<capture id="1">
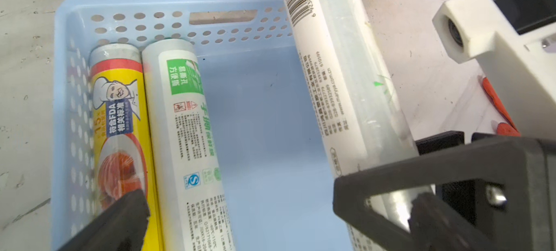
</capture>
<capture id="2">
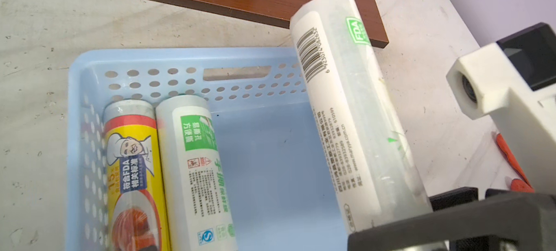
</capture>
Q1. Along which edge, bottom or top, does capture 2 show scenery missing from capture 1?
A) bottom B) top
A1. B)

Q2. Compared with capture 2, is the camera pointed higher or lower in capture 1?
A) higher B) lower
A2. B)

